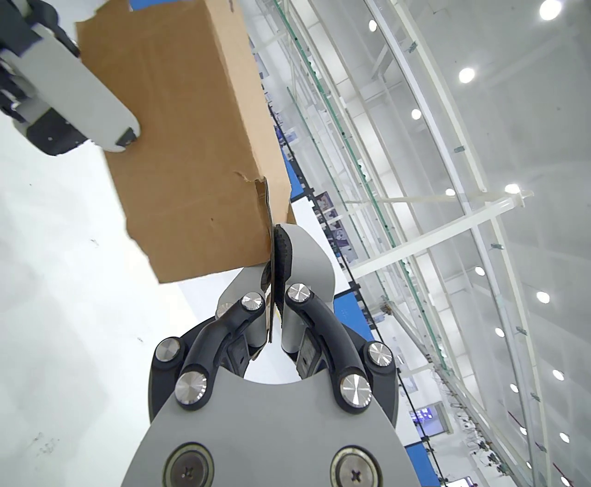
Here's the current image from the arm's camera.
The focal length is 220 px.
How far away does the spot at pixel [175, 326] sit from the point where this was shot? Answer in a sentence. The camera is 0.424 m from the spot at pixel [175, 326].
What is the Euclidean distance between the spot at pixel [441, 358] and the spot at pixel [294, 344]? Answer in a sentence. I'd say 6.776 m.
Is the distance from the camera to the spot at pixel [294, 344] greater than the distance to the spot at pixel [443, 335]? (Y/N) N
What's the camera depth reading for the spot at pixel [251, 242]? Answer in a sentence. The depth is 0.119 m.
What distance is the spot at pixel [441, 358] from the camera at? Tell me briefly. Somewhere near 4.902 m.
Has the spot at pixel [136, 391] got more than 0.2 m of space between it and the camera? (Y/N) Y
